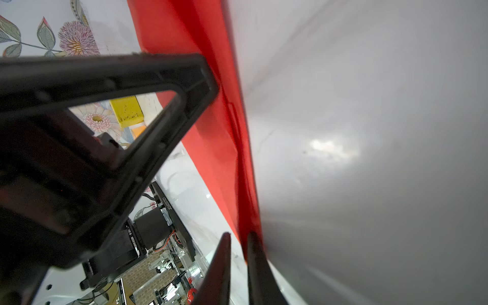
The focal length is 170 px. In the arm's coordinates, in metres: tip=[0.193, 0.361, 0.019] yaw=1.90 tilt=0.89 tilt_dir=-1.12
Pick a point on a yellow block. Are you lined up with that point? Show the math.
Yellow block: at (133, 119)
Where the gripper would land if lowered straight down: (237, 240)
Offset right in the image: about -0.209 m
Offset up in the image: about -0.002 m
Image right, in the arm's axes = (cos(yaw), sin(yaw)) = (cos(1.90), sin(1.90)) = (-0.323, 0.946)
Image up, in the arm's axes = (-sin(yaw), cos(yaw)) = (-0.946, -0.323)
Move = offset right * image right + offset up * image up = -0.209 * (-0.323, 0.946) + (-0.002) * (-0.946, -0.323) = (0.069, -0.197) m
Target = tip + move = (0.193, 0.361) + (0.069, -0.197) = (0.262, 0.164) m
Length of the move = sqrt(0.069^2 + (-0.197)^2) = 0.209 m
Lined up (within 0.02 m)? 0.209 >= 0.02, so no
